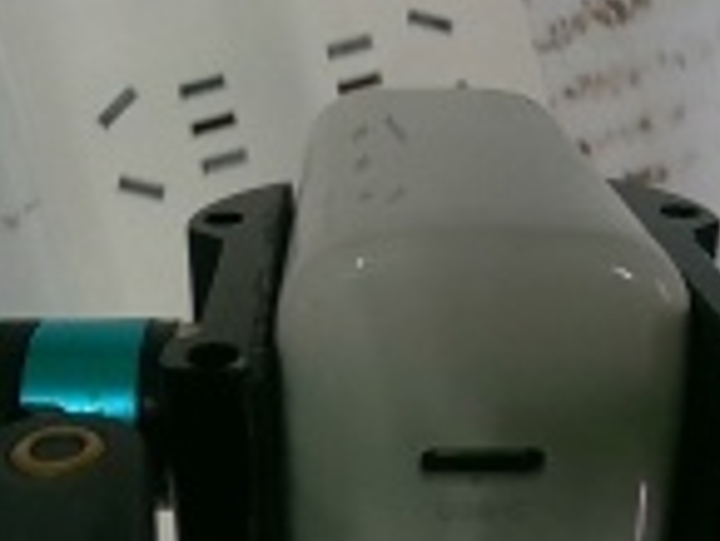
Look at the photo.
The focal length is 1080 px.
Query: So which is further, the white charger at pixel column 479, row 478 or the point at column 712, row 2?
Result: Of the two, the white charger at pixel column 479, row 478 and the point at column 712, row 2, the farther is the point at column 712, row 2.
Query: What's the 3D distance the white charger at pixel column 479, row 478 to the point at column 528, row 404?
Result: Straight-line distance, the white charger at pixel column 479, row 478 to the point at column 528, row 404: 0.7 cm.
Query: Give the depth of the point at column 528, row 404 relative to the camera.
Result: The point at column 528, row 404 lies at roughly 8.1 cm from the camera.
